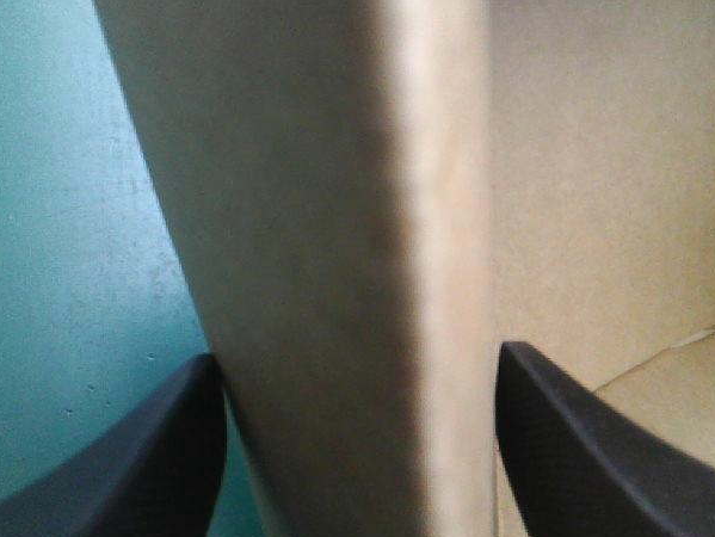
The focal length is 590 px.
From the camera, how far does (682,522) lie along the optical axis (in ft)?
0.206

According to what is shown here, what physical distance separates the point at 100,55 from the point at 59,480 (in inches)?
11.89

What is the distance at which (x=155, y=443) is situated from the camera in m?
0.086

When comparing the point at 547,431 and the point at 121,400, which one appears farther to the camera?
the point at 121,400

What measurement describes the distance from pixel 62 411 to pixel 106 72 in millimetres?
178

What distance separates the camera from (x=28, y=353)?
0.275 metres

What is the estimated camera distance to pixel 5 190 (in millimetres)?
287

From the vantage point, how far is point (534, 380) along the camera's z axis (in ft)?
0.328

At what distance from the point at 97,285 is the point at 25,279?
0.031m

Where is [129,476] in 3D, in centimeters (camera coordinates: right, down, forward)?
(-2.9, 2.6, 7.7)

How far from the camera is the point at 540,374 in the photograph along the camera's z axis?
10.2 cm

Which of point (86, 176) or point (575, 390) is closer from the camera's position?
point (575, 390)

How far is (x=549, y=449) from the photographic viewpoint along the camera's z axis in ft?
0.308

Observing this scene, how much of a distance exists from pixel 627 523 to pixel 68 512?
63mm

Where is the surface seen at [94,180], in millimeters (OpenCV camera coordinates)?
(-136, -46, 304)

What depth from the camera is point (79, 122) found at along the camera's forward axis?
0.308 m

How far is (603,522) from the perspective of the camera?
76mm

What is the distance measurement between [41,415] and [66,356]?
28 millimetres

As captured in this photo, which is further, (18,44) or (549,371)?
(18,44)

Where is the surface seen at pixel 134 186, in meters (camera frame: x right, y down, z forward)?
(-0.118, -0.043, 0.311)
